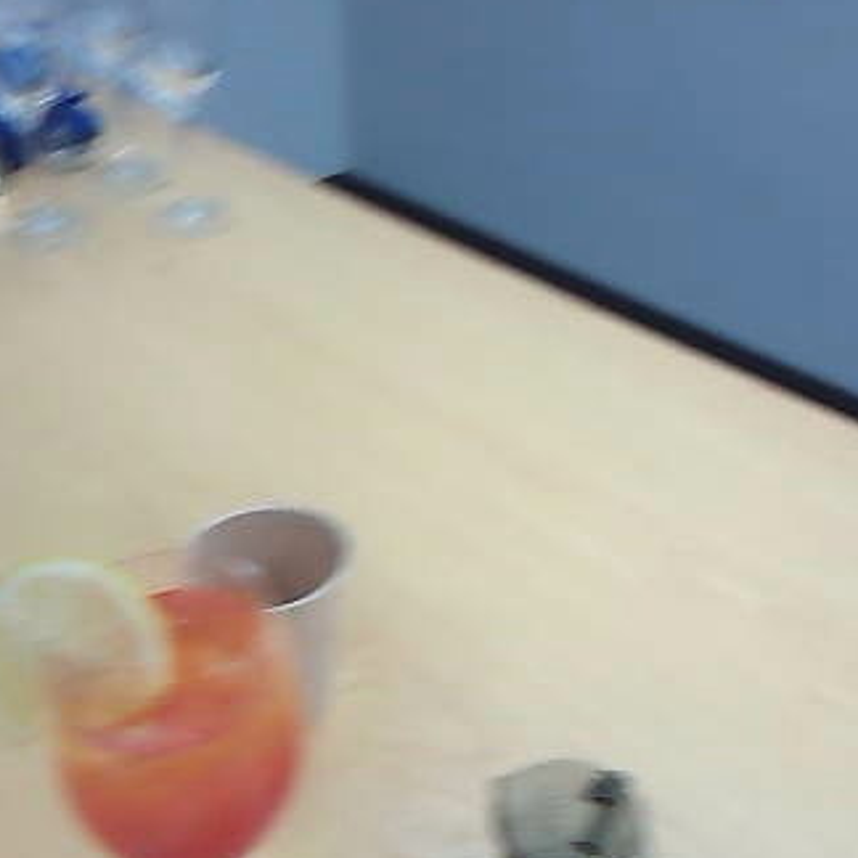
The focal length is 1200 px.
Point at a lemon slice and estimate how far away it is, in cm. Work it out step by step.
Pixel: (67, 642)
Edge pixels: (43, 563), (73, 725)
Size in the image = sqrt((73 - 43)^2 + (725 - 563)^2) = 165 px
True size ≈ 4.7 cm
Distance = focal length * true size / size in the image = 1200 * 4.7 / 165 = 34.2 cm
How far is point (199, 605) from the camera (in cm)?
37.9
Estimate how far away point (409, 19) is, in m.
2.49
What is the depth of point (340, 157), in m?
2.84
